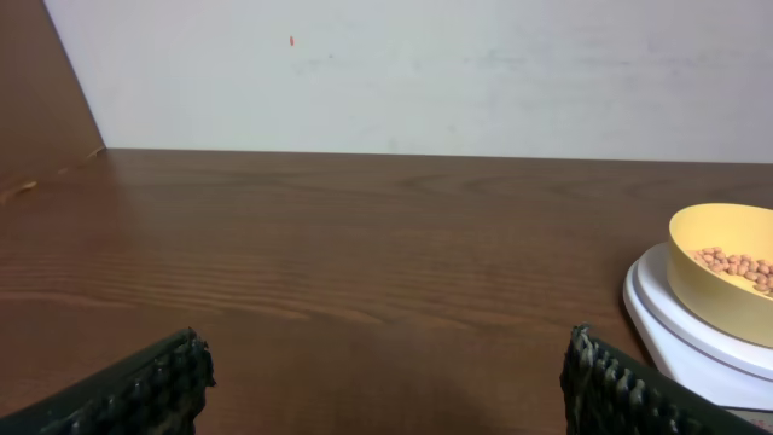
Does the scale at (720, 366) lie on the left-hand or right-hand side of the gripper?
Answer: Right, that's it.
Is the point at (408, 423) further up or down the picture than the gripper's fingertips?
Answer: In the picture, the point at (408, 423) appears further down.
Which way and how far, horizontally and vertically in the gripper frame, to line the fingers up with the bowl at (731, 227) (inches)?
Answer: Aligning the claw with the bowl at (731, 227) in the gripper frame takes 10.6 in to the right and 2.8 in down.
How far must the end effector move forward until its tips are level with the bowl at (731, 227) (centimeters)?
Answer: The bowl at (731, 227): 20.3 cm.
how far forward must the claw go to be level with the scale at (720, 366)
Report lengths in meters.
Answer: 0.113 m or so.
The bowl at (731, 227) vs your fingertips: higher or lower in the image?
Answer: The bowl at (731, 227) is higher in the image.
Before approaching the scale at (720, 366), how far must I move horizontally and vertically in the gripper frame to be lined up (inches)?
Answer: It's 8.4 in to the right and 4.9 in down in the gripper's frame.
